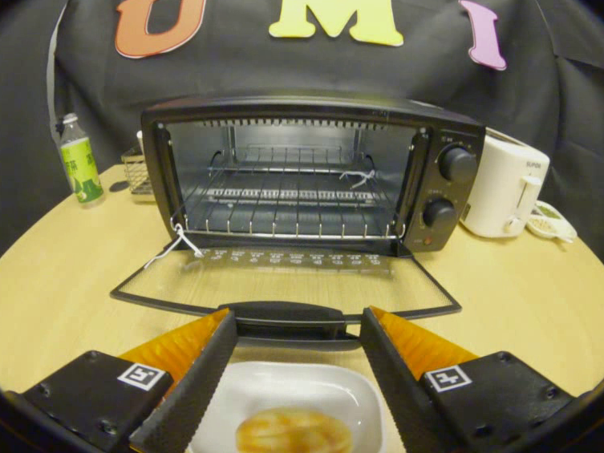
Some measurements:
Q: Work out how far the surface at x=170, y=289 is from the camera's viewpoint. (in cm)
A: 25.8 cm
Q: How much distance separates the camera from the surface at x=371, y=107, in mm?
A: 179 mm
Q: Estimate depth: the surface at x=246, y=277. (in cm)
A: 28.4 cm
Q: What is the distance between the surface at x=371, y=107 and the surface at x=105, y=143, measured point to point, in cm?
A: 74.2 cm
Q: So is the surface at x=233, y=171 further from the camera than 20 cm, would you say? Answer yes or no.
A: yes
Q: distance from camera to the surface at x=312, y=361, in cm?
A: 19.0 cm
